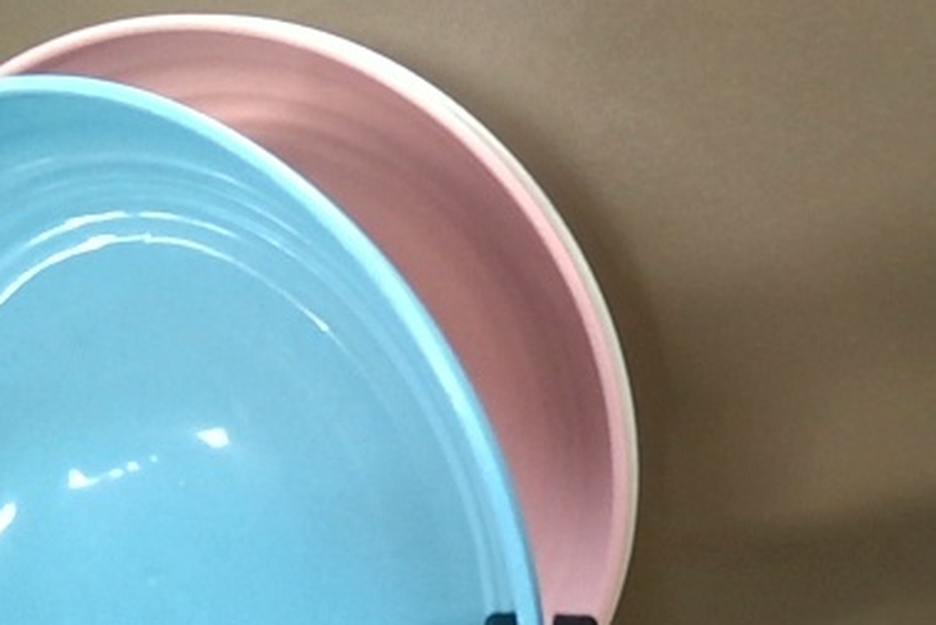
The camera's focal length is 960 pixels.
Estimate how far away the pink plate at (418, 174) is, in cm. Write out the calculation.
Physical size ≈ 15.0 cm
Edges: (150, 17), (636, 488)
Apparent size = sqrt((636 - 150)^2 + (488 - 17)^2) = 677 px
Depth = focal length * physical size / apparent size = 960 * 15.0 / 677 = 21.3 cm
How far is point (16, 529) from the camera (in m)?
0.194
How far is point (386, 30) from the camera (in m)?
0.231
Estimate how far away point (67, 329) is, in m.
0.182
